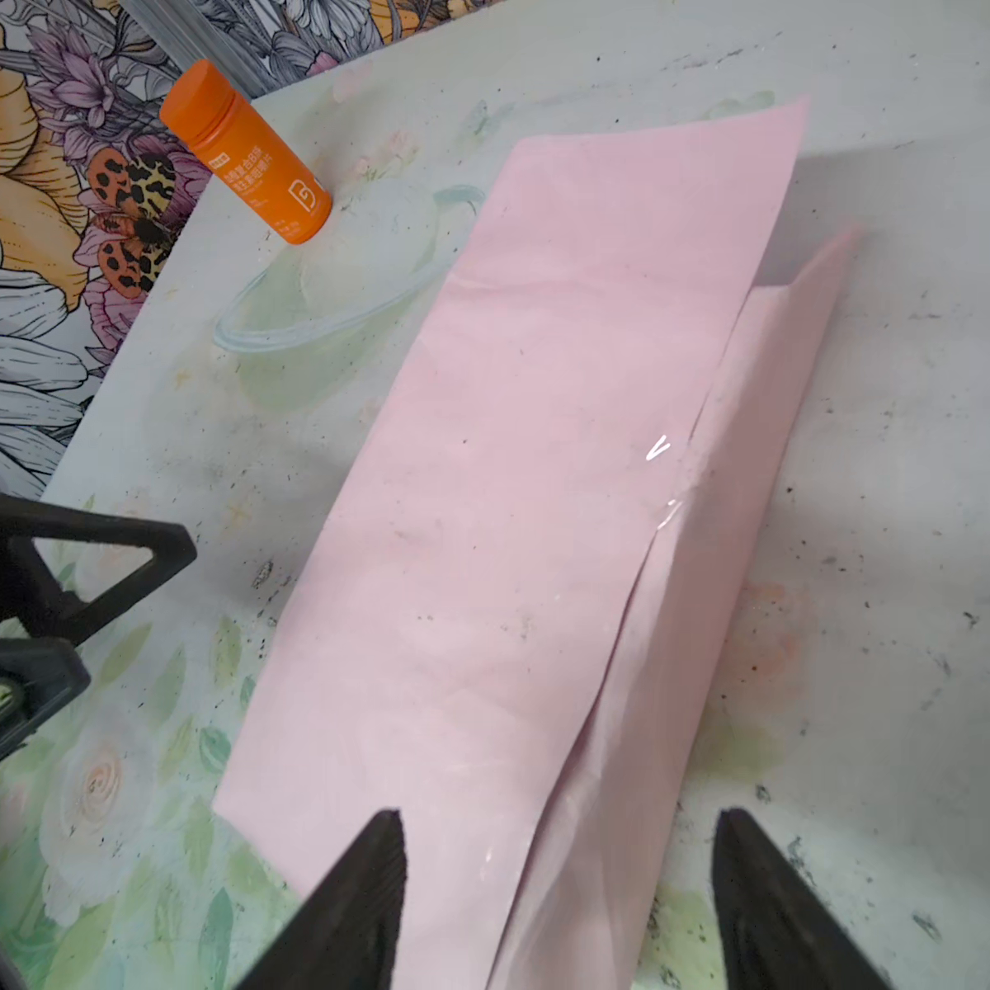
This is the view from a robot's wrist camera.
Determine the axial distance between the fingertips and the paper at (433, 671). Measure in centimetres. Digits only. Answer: 6.4
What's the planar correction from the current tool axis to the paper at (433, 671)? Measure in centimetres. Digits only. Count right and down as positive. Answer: [-3.5, 2.1]
